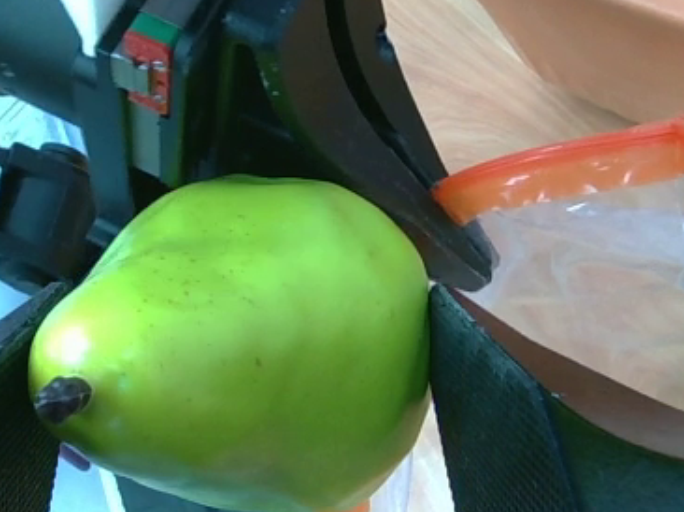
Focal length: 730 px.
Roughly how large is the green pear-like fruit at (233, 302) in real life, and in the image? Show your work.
Real span ≈ 5.9 cm
Endpoints: (222, 506), (241, 176)
Span in pixels = √((241 − 222)² + (506 − 176)²) = 331 px
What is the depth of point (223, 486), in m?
0.114
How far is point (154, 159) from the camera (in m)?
0.145
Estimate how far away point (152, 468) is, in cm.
10.7
